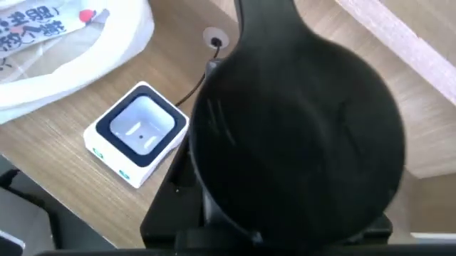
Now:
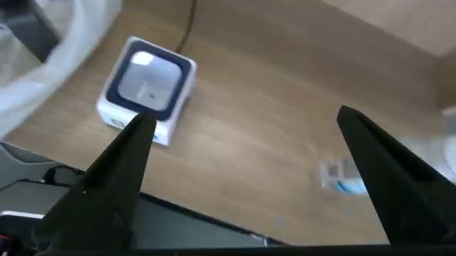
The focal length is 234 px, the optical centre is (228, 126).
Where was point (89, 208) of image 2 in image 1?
on the gripper
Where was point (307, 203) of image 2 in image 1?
out of view
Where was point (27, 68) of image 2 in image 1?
[35, 74]
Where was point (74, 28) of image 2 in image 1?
[95, 57]
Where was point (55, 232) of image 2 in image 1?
on the gripper
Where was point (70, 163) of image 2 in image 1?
[33, 177]
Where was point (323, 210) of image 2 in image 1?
out of view
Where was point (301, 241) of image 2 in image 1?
out of view
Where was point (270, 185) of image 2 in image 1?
out of view
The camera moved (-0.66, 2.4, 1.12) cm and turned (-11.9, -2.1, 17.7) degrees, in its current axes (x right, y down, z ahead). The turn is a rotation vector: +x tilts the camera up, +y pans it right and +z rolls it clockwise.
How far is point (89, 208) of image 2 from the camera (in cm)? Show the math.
In image 1: it moves with the camera, so can't triangulate
Depth ≈ 6.7 cm
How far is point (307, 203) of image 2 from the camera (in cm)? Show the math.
In image 1: out of view, so can't triangulate
Depth ≈ 36.7 cm
